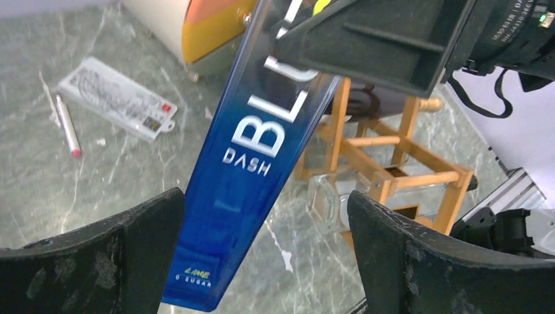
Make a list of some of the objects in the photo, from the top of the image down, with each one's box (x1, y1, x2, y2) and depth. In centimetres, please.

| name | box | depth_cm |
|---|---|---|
| white and yellow container | [122, 0, 257, 75] | 40.5 |
| wooden rack | [296, 78, 473, 234] | 29.1 |
| white marker | [56, 94, 81, 157] | 43.6 |
| clear glass jar | [307, 171, 371, 233] | 35.1 |

